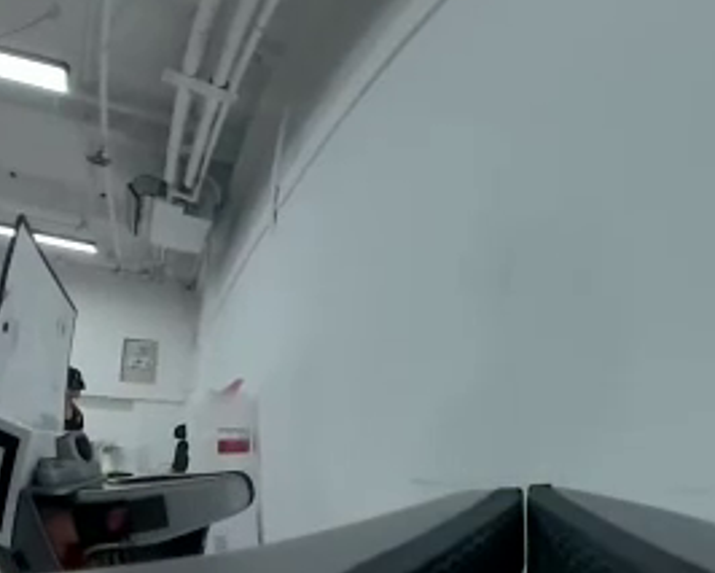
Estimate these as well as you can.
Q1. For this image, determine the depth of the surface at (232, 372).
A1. 250.7 cm, roughly.

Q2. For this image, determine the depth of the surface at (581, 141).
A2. 44.9 cm, roughly.

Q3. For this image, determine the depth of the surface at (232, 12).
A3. 173.4 cm, roughly.

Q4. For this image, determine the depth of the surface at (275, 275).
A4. 181.3 cm, roughly.

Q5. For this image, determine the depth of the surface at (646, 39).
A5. 37.1 cm, roughly.

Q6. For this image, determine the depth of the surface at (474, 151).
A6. 66.3 cm, roughly.

